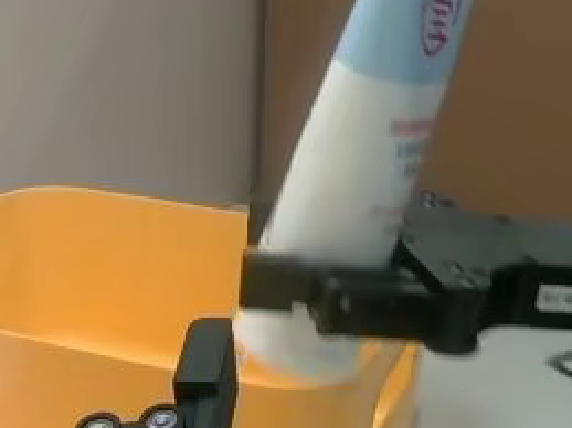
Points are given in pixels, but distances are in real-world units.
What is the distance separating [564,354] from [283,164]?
0.432m

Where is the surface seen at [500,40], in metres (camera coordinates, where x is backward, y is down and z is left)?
(-0.839, -0.172, -0.212)

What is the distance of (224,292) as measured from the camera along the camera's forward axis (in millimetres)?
595

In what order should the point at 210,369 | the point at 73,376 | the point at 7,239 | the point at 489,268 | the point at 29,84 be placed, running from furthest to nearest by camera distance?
the point at 29,84 → the point at 7,239 → the point at 73,376 → the point at 489,268 → the point at 210,369

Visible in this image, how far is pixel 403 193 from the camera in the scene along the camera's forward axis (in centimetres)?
28.6

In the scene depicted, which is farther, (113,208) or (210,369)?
(113,208)

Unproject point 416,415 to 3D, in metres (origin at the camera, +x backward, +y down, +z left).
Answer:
(-0.558, 0.130, -0.085)

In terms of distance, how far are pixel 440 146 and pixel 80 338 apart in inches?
17.03

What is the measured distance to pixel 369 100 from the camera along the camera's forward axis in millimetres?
265

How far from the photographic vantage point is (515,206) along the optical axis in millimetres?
880

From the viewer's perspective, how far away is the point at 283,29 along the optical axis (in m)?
0.946

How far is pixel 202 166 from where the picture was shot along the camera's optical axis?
35.49 inches

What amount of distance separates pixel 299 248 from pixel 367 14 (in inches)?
3.10

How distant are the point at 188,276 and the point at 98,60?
0.717 feet

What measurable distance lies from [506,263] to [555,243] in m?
0.030

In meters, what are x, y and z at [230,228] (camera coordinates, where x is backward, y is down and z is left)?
(-0.584, 0.009, 0.035)

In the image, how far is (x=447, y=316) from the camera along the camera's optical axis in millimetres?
273

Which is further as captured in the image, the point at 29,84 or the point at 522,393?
the point at 29,84

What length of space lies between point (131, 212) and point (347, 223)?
34.6cm

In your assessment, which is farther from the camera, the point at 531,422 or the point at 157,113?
the point at 157,113

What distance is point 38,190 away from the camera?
61.4cm

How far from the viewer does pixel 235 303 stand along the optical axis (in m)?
0.595

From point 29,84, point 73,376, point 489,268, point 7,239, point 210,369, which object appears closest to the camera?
point 210,369
